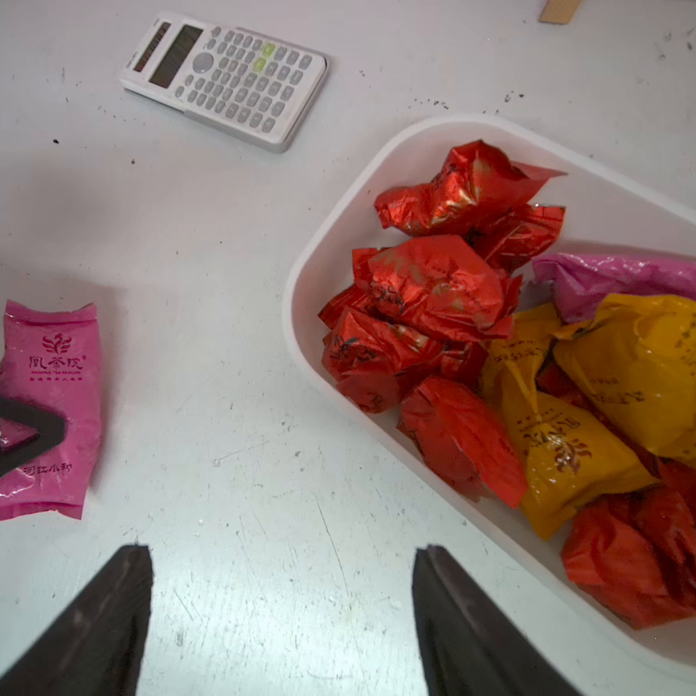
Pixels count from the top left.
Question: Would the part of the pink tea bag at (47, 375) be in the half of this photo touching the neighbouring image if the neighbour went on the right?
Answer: no

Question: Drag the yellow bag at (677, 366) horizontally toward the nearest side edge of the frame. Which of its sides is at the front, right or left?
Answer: right

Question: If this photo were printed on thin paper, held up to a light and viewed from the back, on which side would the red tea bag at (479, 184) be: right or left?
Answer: left

